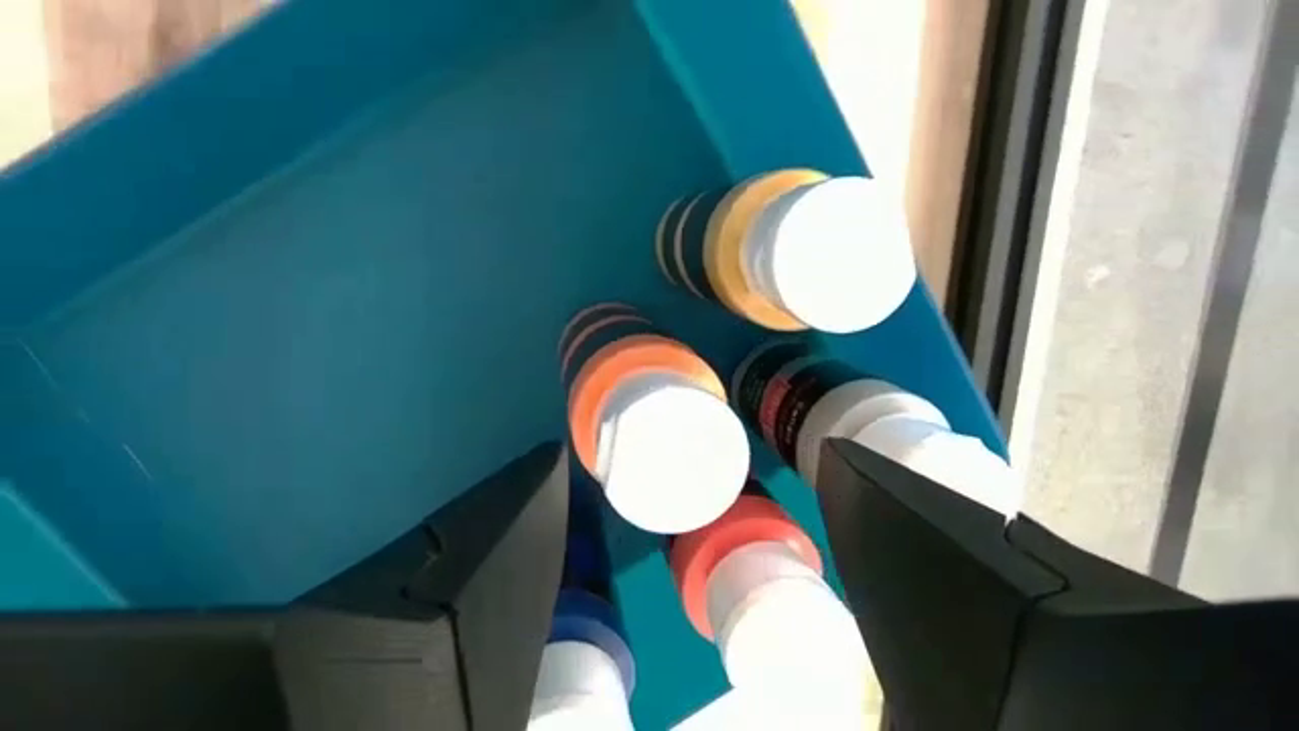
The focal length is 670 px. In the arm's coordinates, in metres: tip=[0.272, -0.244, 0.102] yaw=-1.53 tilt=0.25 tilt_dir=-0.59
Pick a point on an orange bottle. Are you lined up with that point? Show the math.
Orange bottle: pixel (646, 423)
Going straight down, the gripper lands at: (697, 459)
Gap right in the image: about -0.010 m
Gap up in the image: about 0.007 m
Image right, in the arm's axes = (cos(yaw), sin(yaw)) = (cos(-1.53), sin(-1.53)) = (0.041, -0.999)
Image up, in the arm's axes = (-sin(yaw), cos(yaw)) = (0.999, 0.041)
Move = gap right * image right + gap up * image up = -0.010 * (0.041, -0.999) + 0.007 * (0.999, 0.041) = (0.007, 0.010) m
New position = tip + move = (0.272, -0.244) + (0.007, 0.010) = (0.279, -0.234) m
Distance to move = sqrt(0.007^2 + 0.010^2) = 0.012 m
Lined up (within 0.02 m)? 0.012 < 0.02, so yes
